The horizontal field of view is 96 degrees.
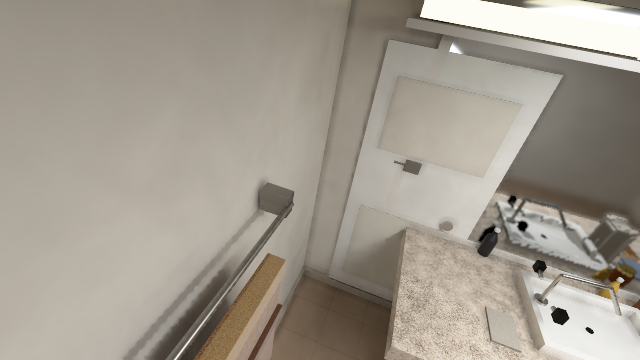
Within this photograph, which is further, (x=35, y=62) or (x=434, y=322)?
(x=434, y=322)

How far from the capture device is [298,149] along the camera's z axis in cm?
147.7

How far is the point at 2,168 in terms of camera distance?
1.177 ft

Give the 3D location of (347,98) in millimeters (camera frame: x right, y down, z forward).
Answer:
(173, -513, 1827)

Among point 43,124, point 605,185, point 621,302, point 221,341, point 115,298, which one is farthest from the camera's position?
point 621,302

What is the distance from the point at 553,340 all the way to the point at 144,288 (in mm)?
1881

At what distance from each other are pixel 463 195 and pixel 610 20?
104.8 centimetres

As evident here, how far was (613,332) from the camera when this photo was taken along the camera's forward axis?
1.583 m

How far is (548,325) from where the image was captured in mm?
1556

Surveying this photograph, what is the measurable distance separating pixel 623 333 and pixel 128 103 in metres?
2.464

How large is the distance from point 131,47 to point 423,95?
58.94 inches

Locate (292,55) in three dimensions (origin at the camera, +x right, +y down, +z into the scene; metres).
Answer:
(-0.101, -0.456, 1.064)

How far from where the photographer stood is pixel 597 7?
126.4 cm

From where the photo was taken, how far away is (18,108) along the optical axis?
356 millimetres

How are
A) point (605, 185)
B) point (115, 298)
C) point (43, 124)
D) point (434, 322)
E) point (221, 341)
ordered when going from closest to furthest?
1. point (43, 124)
2. point (115, 298)
3. point (221, 341)
4. point (434, 322)
5. point (605, 185)

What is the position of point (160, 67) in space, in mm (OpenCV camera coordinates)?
(-293, -207, 534)

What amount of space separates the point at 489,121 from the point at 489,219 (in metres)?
0.665

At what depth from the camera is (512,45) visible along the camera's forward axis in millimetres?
1250

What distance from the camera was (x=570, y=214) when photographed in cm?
170.5

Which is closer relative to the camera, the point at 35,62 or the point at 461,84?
the point at 35,62

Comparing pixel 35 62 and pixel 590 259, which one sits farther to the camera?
pixel 590 259

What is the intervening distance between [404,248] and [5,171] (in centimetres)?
185.7

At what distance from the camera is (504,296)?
168.7cm
